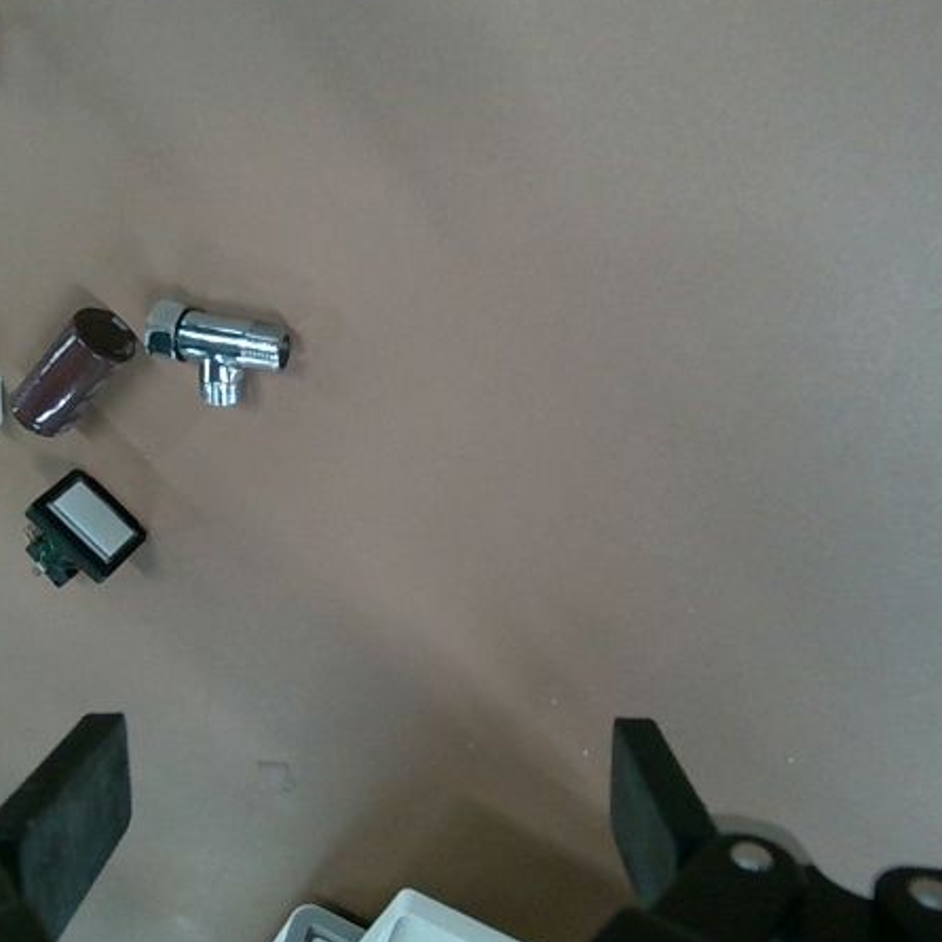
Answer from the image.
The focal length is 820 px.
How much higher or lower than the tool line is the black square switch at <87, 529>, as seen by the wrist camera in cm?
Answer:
Up: 0.5 cm.
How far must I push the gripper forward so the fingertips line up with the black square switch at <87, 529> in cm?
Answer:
About 23.2 cm.
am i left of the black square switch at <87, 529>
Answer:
No.
